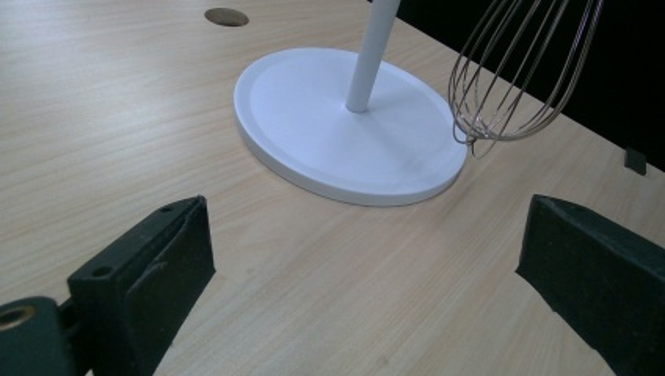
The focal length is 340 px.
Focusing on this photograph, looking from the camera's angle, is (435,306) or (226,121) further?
(226,121)

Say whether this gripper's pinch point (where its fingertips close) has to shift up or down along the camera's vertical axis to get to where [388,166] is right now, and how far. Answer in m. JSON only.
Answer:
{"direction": "up", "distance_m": 0.024}

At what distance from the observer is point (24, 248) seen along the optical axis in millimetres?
172

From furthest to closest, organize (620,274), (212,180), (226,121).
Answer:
(226,121) → (212,180) → (620,274)

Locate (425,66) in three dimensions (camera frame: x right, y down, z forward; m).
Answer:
(0.114, -0.149, 0.416)

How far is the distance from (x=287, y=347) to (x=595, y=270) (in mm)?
138

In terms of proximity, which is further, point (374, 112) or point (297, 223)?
point (374, 112)

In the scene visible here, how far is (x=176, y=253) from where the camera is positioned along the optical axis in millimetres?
75

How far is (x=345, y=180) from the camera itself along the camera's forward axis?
0.779ft

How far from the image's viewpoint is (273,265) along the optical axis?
0.640ft

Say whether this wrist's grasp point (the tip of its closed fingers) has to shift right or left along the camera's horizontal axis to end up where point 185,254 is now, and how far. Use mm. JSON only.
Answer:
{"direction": "left", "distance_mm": 44}

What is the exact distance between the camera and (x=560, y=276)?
7.9 centimetres

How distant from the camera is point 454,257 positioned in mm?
227

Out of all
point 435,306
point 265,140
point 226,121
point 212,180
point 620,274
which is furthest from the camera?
point 226,121

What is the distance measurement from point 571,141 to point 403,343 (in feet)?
1.052

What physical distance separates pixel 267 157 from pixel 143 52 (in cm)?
17.7

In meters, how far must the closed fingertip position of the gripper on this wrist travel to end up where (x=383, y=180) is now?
0.136

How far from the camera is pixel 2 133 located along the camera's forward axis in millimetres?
216

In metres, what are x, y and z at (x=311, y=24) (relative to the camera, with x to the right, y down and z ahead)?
(-0.027, -0.208, 0.429)

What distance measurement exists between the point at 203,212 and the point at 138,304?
3.1 centimetres

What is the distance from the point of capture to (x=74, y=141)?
0.224 meters

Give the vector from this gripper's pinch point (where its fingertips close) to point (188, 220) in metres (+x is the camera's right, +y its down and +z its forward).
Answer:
(-0.044, 0.000, -0.033)

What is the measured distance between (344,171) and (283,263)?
8.2cm

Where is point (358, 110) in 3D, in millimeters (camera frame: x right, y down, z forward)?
(22, -68, 296)

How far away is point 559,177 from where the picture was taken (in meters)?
0.318

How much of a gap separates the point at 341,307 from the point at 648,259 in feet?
0.476

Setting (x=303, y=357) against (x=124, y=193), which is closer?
(x=303, y=357)
